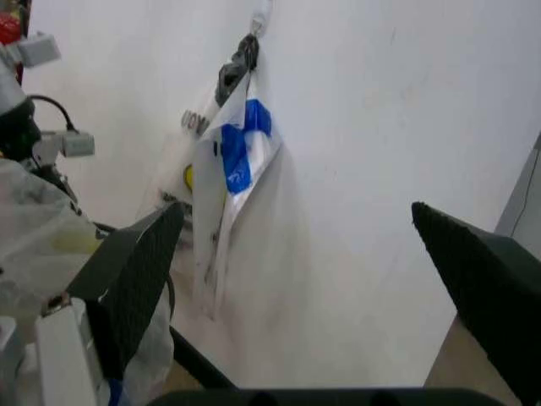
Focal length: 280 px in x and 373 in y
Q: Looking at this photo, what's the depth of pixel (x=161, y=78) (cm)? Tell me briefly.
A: From the lens, pixel (x=161, y=78) is about 67.5 centimeters away.
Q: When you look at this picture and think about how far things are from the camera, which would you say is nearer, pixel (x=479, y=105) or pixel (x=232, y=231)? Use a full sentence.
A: Looking at pixel (x=479, y=105) and pixel (x=232, y=231), what sits nearer the lens is pixel (x=479, y=105).
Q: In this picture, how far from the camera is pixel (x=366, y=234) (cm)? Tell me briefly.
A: Along the camera's viewing axis, pixel (x=366, y=234) is 51.4 centimeters out.
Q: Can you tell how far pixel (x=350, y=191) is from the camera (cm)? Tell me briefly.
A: Pixel (x=350, y=191) is at a depth of 52.1 centimeters.
